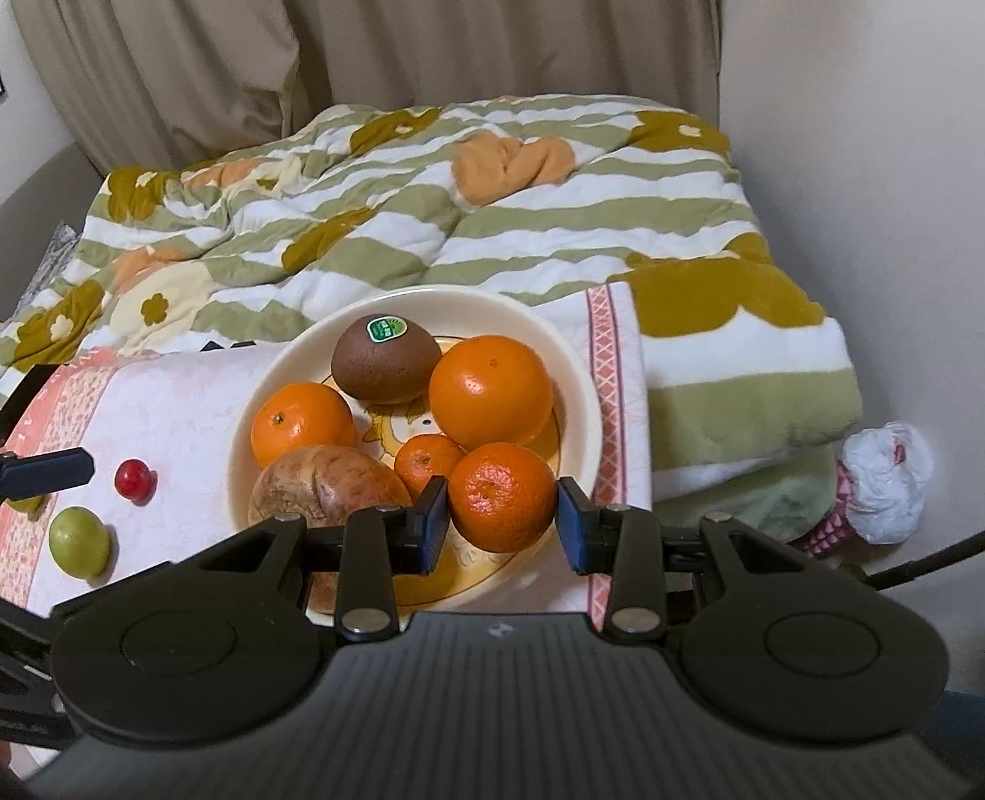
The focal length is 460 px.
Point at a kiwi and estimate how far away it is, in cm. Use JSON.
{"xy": [385, 359], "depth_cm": 23.7}
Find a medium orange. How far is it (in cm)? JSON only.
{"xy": [490, 390], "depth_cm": 20.5}
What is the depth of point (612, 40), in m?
0.985
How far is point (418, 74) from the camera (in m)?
1.111
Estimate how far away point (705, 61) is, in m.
0.874
